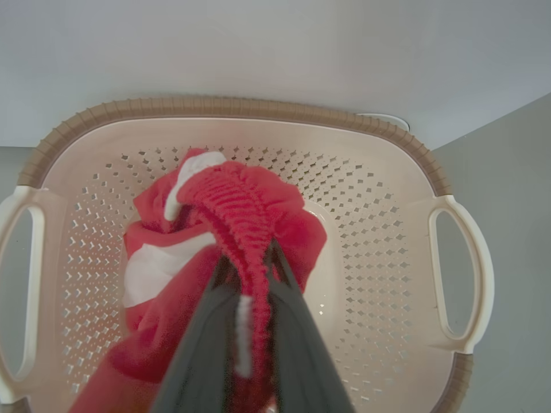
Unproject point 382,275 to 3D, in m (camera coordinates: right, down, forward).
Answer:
(0.084, 0.055, 0.224)

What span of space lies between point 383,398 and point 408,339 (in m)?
0.044

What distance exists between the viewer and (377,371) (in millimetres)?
203

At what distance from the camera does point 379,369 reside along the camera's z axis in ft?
0.668

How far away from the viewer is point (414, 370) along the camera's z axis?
0.606ft

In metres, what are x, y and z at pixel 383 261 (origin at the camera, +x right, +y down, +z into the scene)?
(0.085, 0.044, 0.226)

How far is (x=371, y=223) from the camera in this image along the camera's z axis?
236mm

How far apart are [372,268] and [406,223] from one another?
0.149ft

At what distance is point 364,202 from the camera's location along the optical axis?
24.0 centimetres

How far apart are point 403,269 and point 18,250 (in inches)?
12.53

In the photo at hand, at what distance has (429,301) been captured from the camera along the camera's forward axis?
0.627 feet

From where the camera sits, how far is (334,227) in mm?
267

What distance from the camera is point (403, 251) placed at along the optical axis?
21.2 cm

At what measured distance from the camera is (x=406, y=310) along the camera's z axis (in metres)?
0.204

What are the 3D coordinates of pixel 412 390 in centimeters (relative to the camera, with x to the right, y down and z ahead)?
(8.9, 12.0, 17.9)
